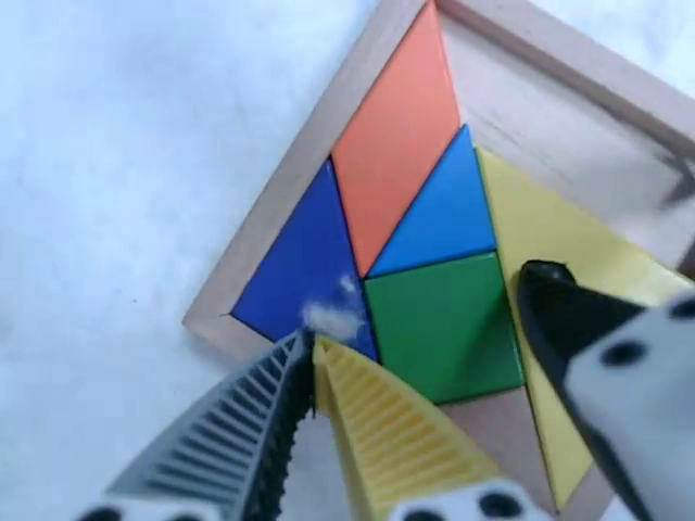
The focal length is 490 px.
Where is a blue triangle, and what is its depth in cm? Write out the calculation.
Location: (299, 266)
Opposite edges: (247, 284), (353, 260)
Size in the image = √((353 - 247)² + (284 - 260)²) = 109 px
Actual size ≈ 3.1 cm
Depth = focal length · actual size / size in the image = 490 · 3.1 / 109 = 13.9 cm
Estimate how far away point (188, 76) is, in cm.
14.4
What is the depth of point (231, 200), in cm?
14.1
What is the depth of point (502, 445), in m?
0.136
